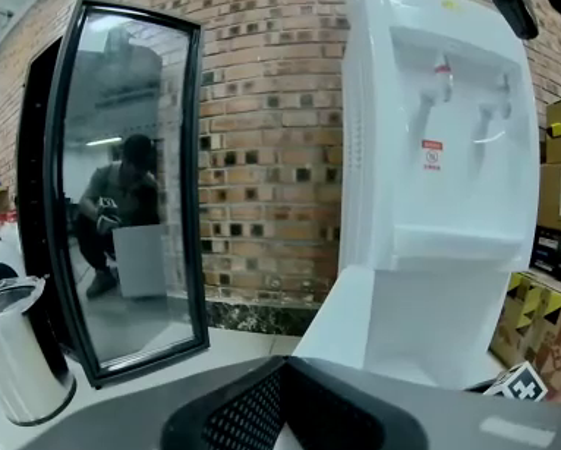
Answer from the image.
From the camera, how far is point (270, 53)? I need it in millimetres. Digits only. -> 663
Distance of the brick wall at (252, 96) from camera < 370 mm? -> no
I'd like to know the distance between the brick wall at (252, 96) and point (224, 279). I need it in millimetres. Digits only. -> 648
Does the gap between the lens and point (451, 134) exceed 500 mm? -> no
